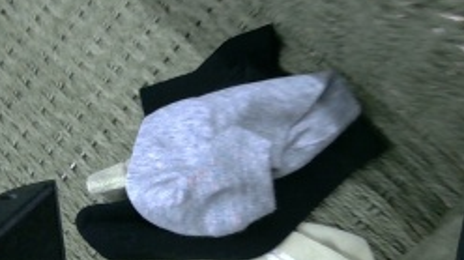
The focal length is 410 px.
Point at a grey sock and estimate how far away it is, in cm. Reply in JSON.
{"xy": [231, 137], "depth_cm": 18.1}
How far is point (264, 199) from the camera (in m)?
0.19
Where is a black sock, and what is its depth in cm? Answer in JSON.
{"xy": [126, 238], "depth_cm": 19.6}
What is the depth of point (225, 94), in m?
0.19
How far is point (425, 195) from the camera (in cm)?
21.7
